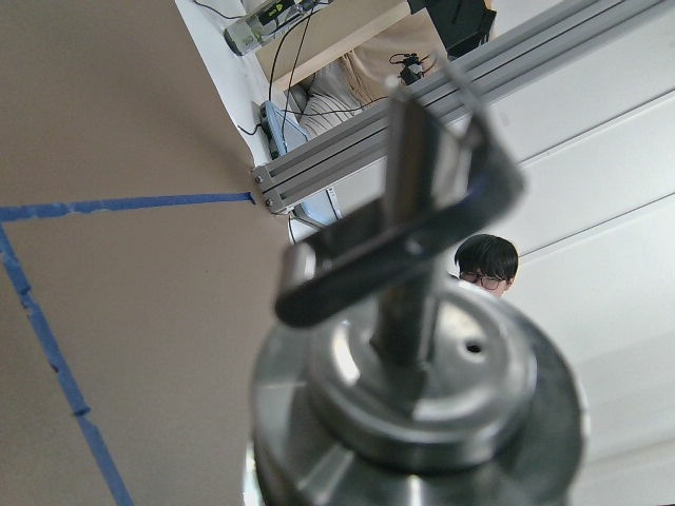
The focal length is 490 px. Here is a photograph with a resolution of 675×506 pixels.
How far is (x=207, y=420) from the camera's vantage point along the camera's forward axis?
378 millimetres

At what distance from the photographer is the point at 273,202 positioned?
0.636 m

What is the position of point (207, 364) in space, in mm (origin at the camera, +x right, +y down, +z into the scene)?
(-109, 94, 406)

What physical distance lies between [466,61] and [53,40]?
0.413m

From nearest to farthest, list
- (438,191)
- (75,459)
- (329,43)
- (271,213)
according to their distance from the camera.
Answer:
(438,191) < (75,459) < (271,213) < (329,43)

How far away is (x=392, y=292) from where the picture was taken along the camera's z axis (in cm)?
13.2

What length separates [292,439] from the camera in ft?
0.438

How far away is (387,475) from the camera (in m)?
0.126

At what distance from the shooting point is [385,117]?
22.99 inches

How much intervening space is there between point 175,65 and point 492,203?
570 millimetres

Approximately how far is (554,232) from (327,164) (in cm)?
207.1

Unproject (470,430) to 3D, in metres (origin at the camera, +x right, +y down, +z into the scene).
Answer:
(0.034, 0.046, 0.125)

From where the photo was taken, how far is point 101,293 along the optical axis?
33.7 centimetres

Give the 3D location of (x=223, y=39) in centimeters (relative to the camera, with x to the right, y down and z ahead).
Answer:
(-26.1, -47.8, 109.8)

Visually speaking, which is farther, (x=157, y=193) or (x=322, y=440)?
(x=157, y=193)

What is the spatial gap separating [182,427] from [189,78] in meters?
0.433

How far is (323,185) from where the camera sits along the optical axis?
24.35 inches

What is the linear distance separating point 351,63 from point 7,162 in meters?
1.433

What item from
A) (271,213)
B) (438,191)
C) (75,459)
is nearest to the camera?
(438,191)

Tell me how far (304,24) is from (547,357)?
1247mm

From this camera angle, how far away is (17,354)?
26.5cm

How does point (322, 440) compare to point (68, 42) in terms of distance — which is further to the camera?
point (68, 42)

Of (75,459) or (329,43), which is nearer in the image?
(75,459)
